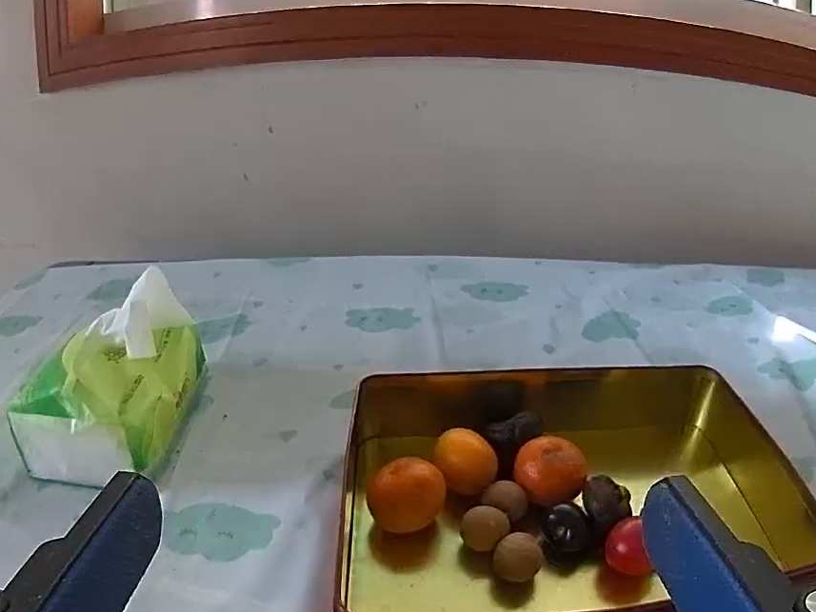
If the orange at [405, 494] drifted to the left in the image and the red tomato at [626, 545] didn't move, would the two get closer horizontally?
(A) no (B) yes
A
If this photo were mirrored horizontally, which would appear on the left, the red tomato at [626, 545] or the orange at [405, 494]?
(A) the red tomato (B) the orange
A
Where should a robot be, right or left of the shallow gold metal tin at [643, 425], to pull it away from the side edge of the picture it's nearest?
(A) right (B) left
B
Suppose a camera move to centre the shallow gold metal tin at [643, 425] is too large. Which side of centre will the shallow gold metal tin at [643, 425] end up on, left or right?
(A) right (B) left
B
